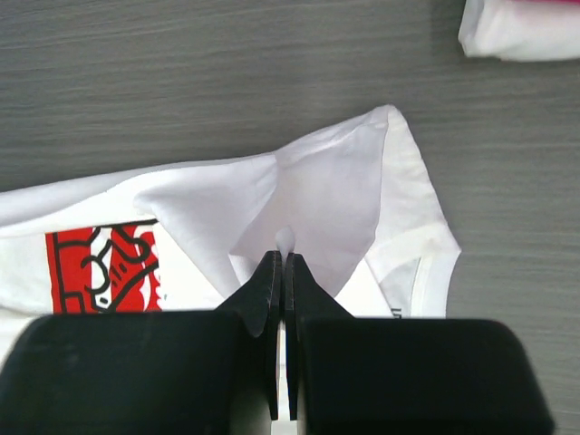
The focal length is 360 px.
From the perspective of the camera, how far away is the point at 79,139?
37.1 centimetres

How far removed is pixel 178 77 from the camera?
1.115 ft

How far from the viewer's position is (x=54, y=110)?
1.230 feet

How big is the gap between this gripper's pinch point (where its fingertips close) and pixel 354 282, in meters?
0.19

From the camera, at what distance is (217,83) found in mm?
332

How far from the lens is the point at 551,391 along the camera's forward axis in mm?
299

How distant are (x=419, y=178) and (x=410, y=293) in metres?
0.10

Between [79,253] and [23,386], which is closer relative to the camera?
[23,386]

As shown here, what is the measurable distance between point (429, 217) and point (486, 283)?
0.07m

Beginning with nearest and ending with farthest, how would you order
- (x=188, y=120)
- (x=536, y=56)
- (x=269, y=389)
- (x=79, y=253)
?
(x=269, y=389)
(x=536, y=56)
(x=188, y=120)
(x=79, y=253)

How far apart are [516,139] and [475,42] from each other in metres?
0.10

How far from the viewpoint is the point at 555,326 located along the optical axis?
29.2 centimetres

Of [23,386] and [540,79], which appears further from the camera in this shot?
[540,79]

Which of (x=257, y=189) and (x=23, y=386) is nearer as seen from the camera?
(x=23, y=386)

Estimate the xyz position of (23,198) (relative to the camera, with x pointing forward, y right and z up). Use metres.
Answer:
(0.372, -0.284, 0.020)

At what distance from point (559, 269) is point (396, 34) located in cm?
23.5

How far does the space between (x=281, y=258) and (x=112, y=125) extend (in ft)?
1.02

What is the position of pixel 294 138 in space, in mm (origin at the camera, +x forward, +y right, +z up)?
(321, 3, 71)

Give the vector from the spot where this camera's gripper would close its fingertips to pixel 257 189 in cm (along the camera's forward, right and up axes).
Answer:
(15.3, -2.6, 4.1)

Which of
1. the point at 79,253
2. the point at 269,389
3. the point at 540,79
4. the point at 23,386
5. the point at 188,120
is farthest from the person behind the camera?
the point at 79,253

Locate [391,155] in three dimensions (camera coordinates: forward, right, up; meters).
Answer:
(0.303, 0.085, 0.053)

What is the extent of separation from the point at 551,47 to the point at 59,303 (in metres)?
0.50

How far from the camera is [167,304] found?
1.193 feet

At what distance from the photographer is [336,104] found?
310mm

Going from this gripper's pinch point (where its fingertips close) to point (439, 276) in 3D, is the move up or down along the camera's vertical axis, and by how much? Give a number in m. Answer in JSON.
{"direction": "down", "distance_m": 0.034}

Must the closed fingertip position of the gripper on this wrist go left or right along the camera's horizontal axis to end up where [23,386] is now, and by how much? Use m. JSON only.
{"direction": "left", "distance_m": 0.021}

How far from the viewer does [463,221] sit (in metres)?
0.30
